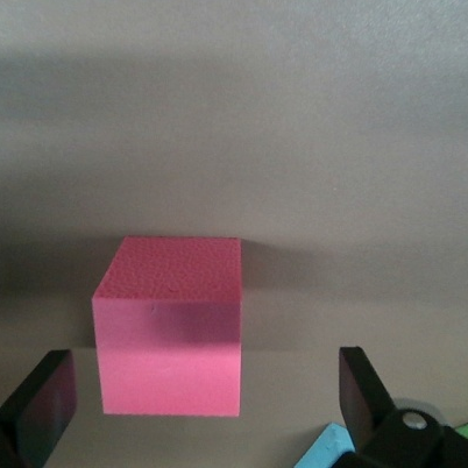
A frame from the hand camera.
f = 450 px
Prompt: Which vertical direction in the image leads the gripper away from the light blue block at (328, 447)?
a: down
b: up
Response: b

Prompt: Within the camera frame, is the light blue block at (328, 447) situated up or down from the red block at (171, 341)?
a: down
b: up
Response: a

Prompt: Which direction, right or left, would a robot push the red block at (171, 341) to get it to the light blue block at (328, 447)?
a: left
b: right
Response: b

